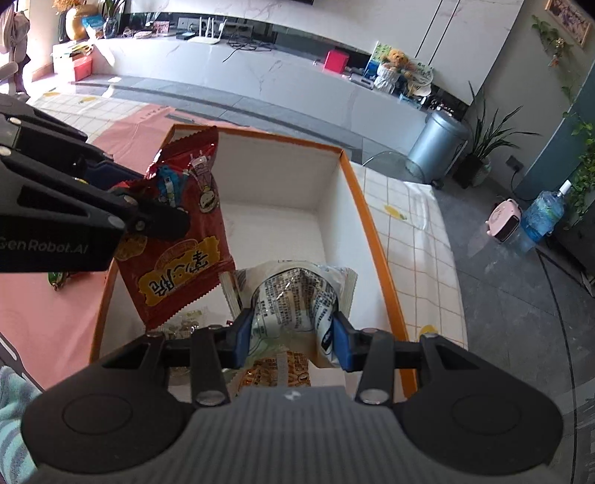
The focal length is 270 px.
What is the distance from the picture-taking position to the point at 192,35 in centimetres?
139.4

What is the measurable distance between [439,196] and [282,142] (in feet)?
4.643

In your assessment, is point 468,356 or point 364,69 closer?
point 468,356

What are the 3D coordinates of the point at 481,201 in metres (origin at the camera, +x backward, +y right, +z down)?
(-1.604, 1.306, -0.337)

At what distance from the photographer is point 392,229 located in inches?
17.64

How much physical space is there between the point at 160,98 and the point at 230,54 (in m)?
0.500

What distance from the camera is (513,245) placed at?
1408 millimetres

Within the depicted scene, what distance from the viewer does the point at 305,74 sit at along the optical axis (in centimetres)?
140.1

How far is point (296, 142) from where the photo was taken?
1.059 ft

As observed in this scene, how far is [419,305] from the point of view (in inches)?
14.30

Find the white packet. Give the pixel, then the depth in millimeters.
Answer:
[293,298], 136 millimeters

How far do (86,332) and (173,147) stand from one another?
8.60 inches

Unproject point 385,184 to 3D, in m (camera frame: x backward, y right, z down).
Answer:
(-0.538, 0.188, -0.135)

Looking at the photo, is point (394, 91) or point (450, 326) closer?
point (450, 326)

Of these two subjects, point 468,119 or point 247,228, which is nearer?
point 247,228

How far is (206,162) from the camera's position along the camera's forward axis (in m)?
0.158

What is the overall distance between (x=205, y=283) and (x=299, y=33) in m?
1.910

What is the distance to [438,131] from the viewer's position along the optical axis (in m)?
1.263
